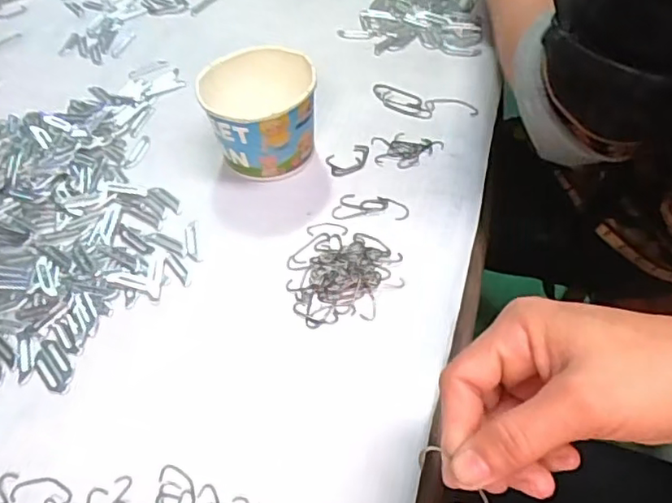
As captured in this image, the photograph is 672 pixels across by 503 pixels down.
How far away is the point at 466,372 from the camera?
24.1 cm

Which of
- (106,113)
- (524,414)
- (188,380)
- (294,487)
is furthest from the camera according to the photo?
(106,113)

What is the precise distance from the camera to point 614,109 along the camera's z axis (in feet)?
1.183

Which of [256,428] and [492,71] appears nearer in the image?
[256,428]

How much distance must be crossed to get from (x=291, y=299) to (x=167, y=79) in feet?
0.977

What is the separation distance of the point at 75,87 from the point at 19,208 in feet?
0.552

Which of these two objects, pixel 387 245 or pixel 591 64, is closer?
pixel 591 64

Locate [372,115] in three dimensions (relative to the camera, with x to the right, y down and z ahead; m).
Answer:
(0.033, -0.124, 0.543)

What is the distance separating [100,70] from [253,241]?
291mm

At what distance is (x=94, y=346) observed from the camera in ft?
1.340

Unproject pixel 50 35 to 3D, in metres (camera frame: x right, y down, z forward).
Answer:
(-0.314, -0.238, 0.654)

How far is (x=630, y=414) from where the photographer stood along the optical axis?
209 mm

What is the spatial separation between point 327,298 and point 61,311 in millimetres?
190

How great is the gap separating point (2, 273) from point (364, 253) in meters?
0.272

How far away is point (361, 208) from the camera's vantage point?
47.0 centimetres

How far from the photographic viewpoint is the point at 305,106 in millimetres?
455

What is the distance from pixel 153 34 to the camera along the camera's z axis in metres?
0.646

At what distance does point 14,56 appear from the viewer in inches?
25.12

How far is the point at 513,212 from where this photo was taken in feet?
2.033

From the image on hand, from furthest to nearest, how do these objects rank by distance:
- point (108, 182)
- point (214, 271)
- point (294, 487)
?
point (108, 182)
point (214, 271)
point (294, 487)

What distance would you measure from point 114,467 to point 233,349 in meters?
0.101

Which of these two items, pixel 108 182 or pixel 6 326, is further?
pixel 108 182

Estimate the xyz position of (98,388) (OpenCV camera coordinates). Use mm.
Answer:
(-156, 90, 390)
